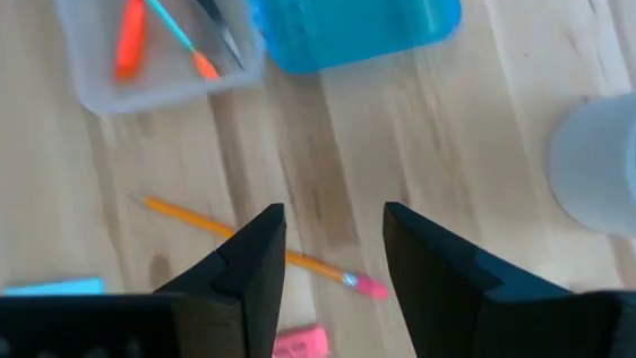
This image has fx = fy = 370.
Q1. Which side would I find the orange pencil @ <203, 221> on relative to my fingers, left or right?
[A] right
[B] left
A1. [B] left

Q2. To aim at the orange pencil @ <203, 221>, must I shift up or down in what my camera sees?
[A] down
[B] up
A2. [A] down

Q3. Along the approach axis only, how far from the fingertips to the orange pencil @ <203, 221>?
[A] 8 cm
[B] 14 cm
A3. [B] 14 cm

